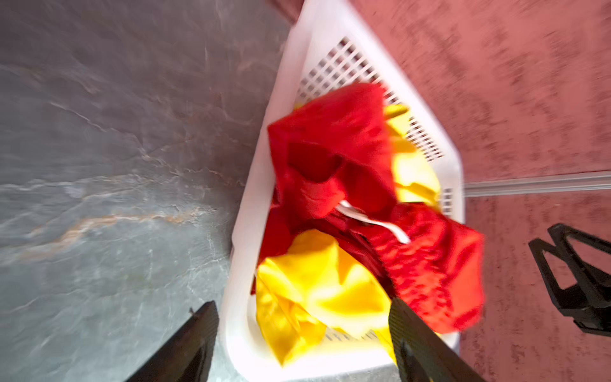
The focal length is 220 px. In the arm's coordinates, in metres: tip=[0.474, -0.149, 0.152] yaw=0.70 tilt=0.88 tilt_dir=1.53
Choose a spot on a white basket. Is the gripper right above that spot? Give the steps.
White basket: pixel (251, 212)
Going straight down, the gripper lands at: (207, 266)
Offset right in the image ≈ -0.009 m, ignoring height (the point only appears right of the landing spot because of the viewpoint)
Offset up in the image ≈ 0.043 m
Image right, in the arm's axes = (cos(yaw), sin(yaw)) = (cos(0.70), sin(0.70)) = (0.765, 0.644)
Image up, in the arm's axes = (-sin(yaw), cos(yaw)) = (-0.644, 0.765)
Move = offset right × image right + offset up × image up = -0.009 × (0.765, 0.644) + 0.043 × (-0.644, 0.765) = (-0.035, 0.027) m
New position = tip + move = (0.474, -0.149) + (-0.035, 0.027) = (0.439, -0.122) m
Length of the move = √((-0.035)² + 0.027²) = 0.044 m
Lined up (within 0.02 m)? 0.044 ≥ 0.02, so no
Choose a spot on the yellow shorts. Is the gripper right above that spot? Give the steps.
Yellow shorts: pixel (317, 284)
Going straight down, the gripper lands at: (207, 266)
Offset right in the image ≈ 0.033 m
Offset up in the image ≈ 0.001 m
Image right, in the arm's axes = (cos(yaw), sin(yaw)) = (cos(0.70), sin(0.70)) = (0.765, 0.644)
Image up, in the arm's axes = (-sin(yaw), cos(yaw)) = (-0.644, 0.765)
Move = offset right × image right + offset up × image up = 0.033 × (0.765, 0.644) + 0.001 × (-0.644, 0.765) = (0.025, 0.022) m
New position = tip + move = (0.474, -0.149) + (0.025, 0.022) = (0.499, -0.127) m
Length of the move = √(0.025² + 0.022²) = 0.033 m
Lined up (within 0.02 m)? 0.033 ≥ 0.02, so no
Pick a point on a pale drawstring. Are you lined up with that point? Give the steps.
Pale drawstring: pixel (374, 223)
Going straight down, the gripper lands at: (207, 266)
Offset right in the image ≈ 0.098 m
Offset up in the image ≈ 0.036 m
Image right, in the arm's axes = (cos(yaw), sin(yaw)) = (cos(0.70), sin(0.70)) = (0.765, 0.644)
Image up, in the arm's axes = (-sin(yaw), cos(yaw)) = (-0.644, 0.765)
Move = offset right × image right + offset up × image up = 0.098 × (0.765, 0.644) + 0.036 × (-0.644, 0.765) = (0.052, 0.091) m
New position = tip + move = (0.474, -0.149) + (0.052, 0.091) = (0.526, -0.058) m
Length of the move = √(0.052² + 0.091²) = 0.105 m
Lined up (within 0.02 m)? 0.105 ≥ 0.02, so no
